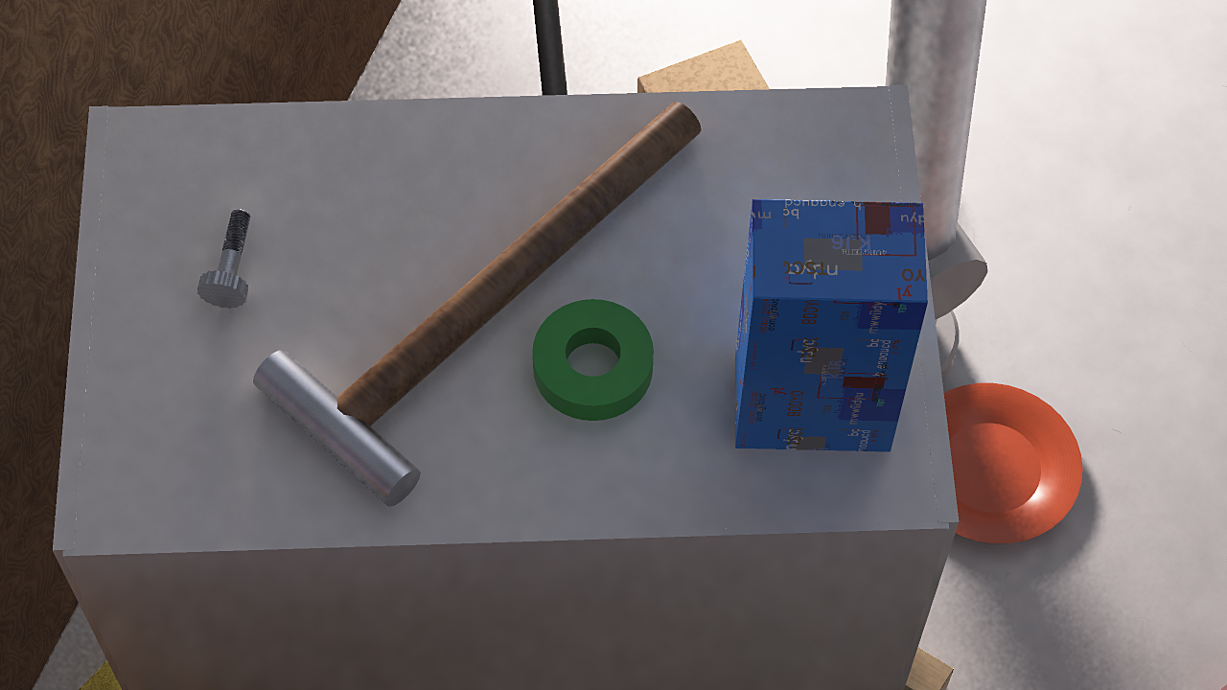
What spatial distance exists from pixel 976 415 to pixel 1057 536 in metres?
0.125

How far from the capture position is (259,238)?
4.649 ft

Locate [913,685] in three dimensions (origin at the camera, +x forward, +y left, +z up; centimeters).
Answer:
(185.8, -23.6, -26.8)

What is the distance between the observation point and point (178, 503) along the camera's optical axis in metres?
1.333

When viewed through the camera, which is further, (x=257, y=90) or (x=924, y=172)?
(x=257, y=90)

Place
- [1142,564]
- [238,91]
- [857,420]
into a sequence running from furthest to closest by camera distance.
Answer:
[238,91]
[1142,564]
[857,420]

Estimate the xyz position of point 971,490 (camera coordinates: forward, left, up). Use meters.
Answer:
(1.982, -0.300, -0.122)

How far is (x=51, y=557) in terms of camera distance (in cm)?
212.7

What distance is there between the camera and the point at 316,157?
1.445m

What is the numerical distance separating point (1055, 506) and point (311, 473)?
82.7 centimetres

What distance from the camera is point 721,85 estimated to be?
2.152 meters

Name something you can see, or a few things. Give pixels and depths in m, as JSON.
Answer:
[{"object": "hammer", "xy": [461, 317], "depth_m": 1.364}, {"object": "bolt", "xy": [225, 277], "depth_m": 1.372}]

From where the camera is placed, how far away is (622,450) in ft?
4.432

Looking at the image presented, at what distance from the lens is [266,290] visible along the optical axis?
4.592 feet

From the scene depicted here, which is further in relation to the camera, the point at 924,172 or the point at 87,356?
the point at 924,172

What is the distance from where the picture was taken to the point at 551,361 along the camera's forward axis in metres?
1.357

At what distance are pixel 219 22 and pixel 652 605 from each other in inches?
35.05

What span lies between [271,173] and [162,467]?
20.4 centimetres
